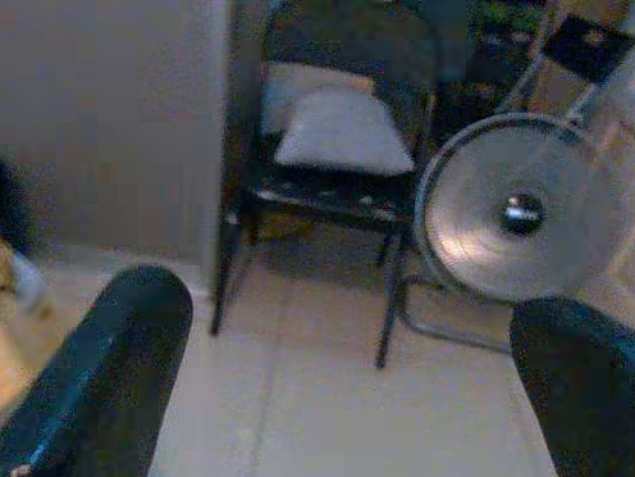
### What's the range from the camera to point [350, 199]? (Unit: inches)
approx. 40.4in

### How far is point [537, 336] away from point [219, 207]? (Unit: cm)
approx. 105.1cm

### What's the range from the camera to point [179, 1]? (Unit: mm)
approx. 981mm

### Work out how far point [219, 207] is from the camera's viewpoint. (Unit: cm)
approx. 111.5cm

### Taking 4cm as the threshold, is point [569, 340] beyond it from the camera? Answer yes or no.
yes

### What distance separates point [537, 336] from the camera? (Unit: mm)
approx. 98mm

